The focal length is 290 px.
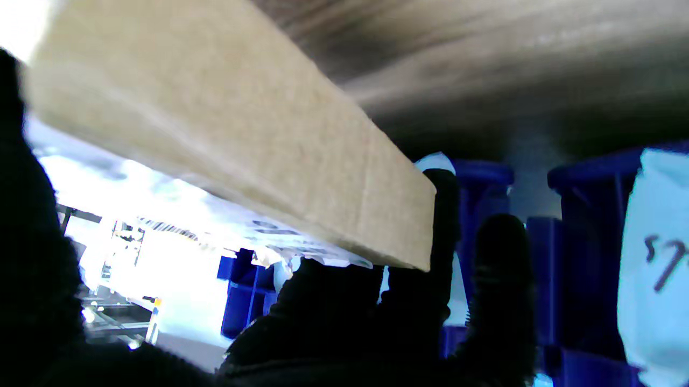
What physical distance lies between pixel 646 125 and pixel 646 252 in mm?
59

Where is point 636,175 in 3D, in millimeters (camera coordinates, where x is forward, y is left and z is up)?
(134, -142, 11)

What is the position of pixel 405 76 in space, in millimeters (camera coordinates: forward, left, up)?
(127, -32, 53)

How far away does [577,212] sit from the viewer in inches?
6.54

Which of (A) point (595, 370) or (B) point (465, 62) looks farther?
(A) point (595, 370)

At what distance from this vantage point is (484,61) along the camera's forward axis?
0.112 metres

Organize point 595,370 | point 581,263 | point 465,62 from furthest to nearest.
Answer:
1. point 581,263
2. point 595,370
3. point 465,62

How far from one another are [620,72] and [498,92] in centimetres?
4.0

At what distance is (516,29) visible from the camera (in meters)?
0.097

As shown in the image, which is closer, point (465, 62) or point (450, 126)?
point (465, 62)

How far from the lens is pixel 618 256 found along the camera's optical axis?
0.463ft

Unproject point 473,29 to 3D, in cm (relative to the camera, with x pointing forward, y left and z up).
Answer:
(9.9, -4.9, 5.7)

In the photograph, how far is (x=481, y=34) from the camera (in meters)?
0.101

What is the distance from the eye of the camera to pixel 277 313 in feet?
0.377

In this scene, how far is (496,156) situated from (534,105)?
2.34 inches

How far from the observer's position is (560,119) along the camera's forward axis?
14.1 centimetres

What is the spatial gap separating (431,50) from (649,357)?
15.2 centimetres

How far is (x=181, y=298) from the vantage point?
2.623ft

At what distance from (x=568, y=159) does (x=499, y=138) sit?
52 millimetres

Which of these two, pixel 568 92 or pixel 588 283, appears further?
pixel 588 283

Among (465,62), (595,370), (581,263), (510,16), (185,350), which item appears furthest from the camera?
(185,350)

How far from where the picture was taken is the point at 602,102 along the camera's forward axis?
125 mm
